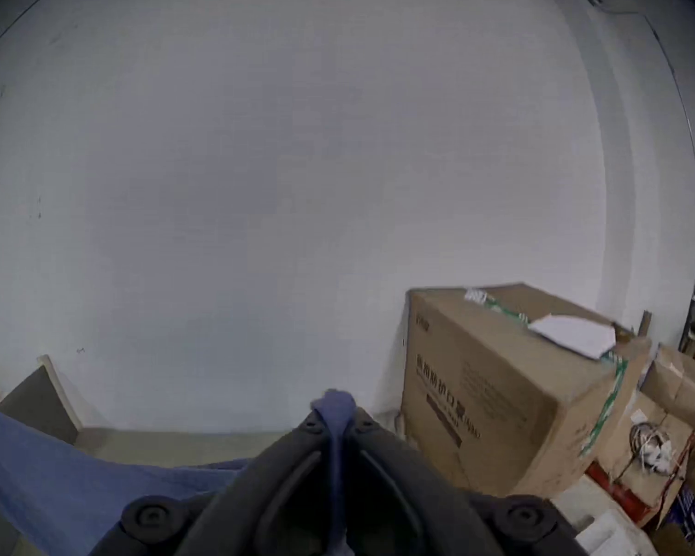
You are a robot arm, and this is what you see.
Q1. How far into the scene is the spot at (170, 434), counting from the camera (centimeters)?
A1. 76.0cm, roughly.

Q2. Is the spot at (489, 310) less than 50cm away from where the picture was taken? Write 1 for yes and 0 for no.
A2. 0

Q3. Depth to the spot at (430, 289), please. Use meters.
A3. Around 0.855m.

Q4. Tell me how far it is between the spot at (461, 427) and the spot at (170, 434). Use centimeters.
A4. Estimated: 106.0cm.

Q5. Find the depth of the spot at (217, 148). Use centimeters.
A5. I'd estimate 62.2cm.

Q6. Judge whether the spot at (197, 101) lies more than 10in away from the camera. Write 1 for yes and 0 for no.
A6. 1

